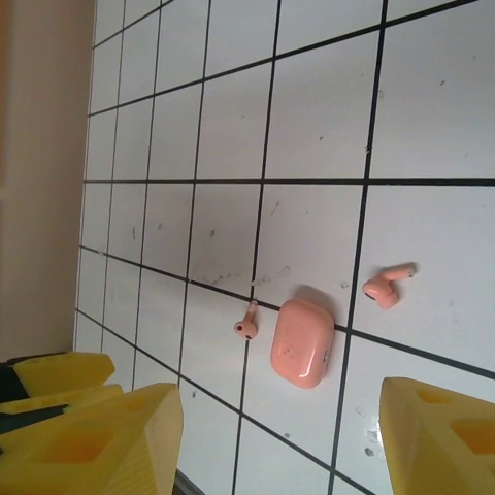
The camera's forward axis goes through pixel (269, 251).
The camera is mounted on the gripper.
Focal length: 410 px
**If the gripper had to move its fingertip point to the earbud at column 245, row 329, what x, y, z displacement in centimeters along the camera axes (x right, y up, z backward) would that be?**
[-2.1, -2.8, -23.6]

